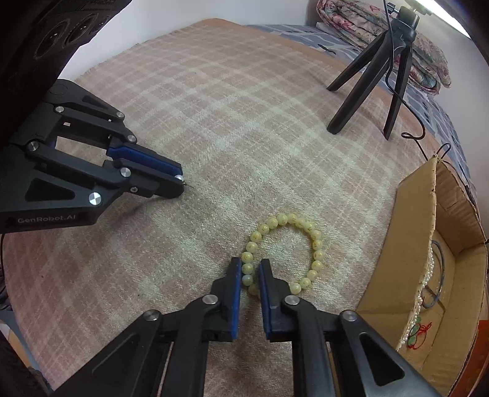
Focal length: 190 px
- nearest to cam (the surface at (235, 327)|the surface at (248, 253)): The surface at (235, 327).
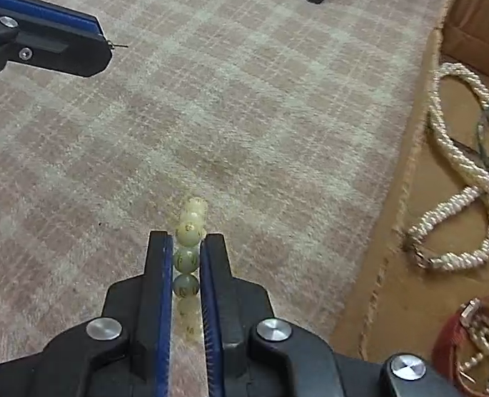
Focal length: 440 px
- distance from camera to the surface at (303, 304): 8.6 inches.
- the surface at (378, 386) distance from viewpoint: 2.9 inches.
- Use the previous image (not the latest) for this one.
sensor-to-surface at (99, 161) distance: 5.7 inches.
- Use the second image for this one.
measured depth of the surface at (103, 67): 6.4 inches.
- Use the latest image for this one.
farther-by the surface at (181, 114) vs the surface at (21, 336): 2.5 inches.
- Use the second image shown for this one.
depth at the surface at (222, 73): 10.8 inches.
